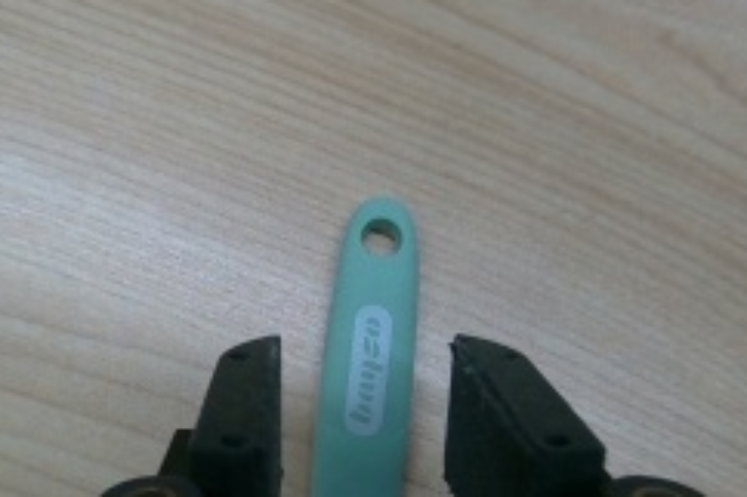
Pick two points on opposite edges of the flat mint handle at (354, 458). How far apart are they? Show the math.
Physical size ≈ 1.7 cm
Opposite edges: (316, 455), (405, 463)
Size in the image = √((405 - 316)² + (463 - 455)²) = 89 px
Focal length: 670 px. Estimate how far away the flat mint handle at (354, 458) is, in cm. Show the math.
Distance = focal length × physical size / size in the image = 670 × 1.7 / 89 = 12.8 cm
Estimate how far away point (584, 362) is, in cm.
13.5
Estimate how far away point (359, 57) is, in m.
0.142
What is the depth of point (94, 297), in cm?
13.7
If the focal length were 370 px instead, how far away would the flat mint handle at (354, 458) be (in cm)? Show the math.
Distance = focal length × physical size / size in the image = 370 × 1.7 / 89 = 7.1 cm
